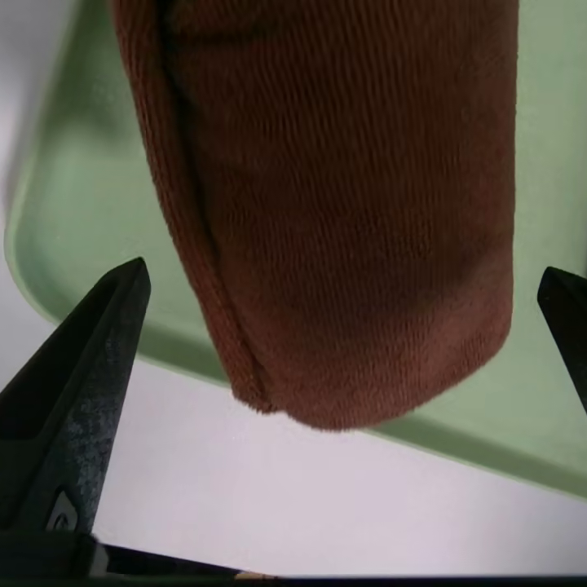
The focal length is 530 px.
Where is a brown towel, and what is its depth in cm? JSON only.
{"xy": [336, 205], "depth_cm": 9.7}
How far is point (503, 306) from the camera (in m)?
0.141
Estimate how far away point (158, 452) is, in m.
0.227
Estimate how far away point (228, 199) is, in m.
0.105
